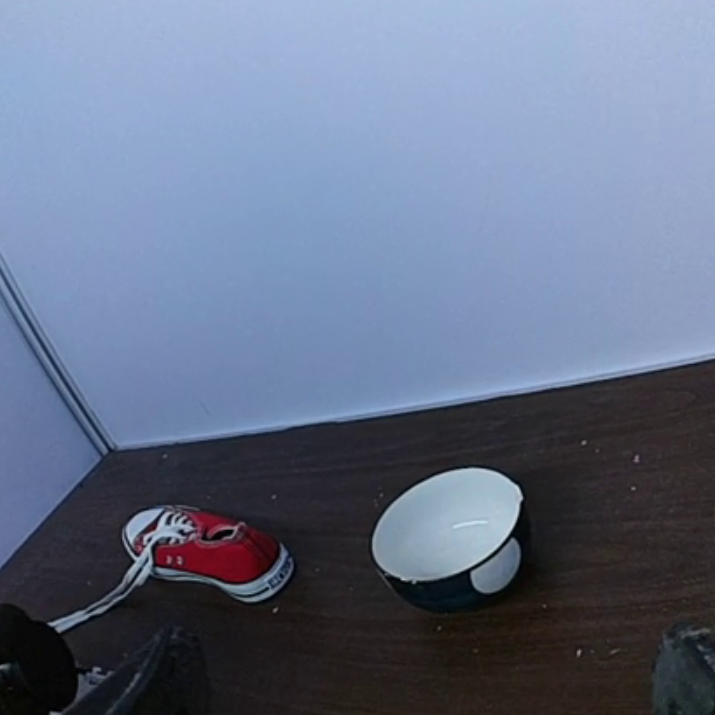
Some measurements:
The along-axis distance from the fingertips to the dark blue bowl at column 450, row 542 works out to 28 cm.
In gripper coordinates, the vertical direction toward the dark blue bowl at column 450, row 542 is down.
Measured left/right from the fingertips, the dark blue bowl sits 2 cm right.
